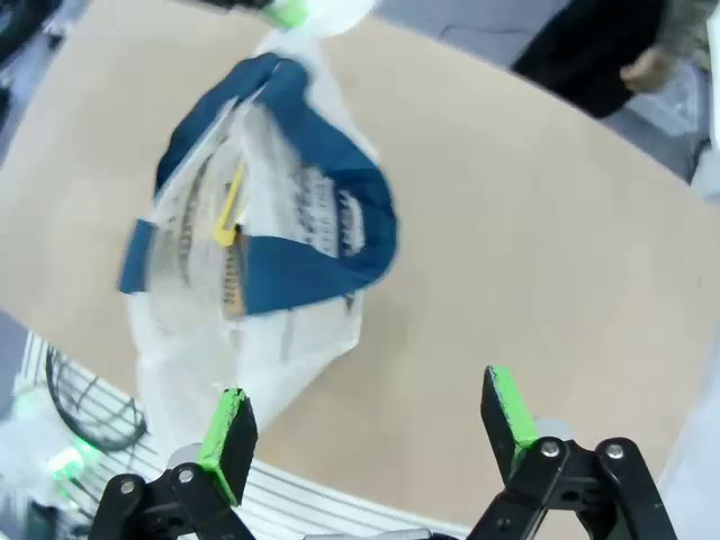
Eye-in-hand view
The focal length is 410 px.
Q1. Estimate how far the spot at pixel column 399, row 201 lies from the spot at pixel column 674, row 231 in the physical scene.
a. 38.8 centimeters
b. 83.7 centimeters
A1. a

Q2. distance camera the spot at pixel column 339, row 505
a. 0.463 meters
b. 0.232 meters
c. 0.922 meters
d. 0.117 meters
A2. a

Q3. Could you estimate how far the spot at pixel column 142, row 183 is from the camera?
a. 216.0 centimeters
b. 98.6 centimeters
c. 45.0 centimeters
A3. c

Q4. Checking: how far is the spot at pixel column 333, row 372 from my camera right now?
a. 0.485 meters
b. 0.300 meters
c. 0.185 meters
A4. a

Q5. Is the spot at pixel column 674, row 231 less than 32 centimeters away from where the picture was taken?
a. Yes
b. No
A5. b

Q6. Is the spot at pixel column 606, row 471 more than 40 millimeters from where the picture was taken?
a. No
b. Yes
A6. b

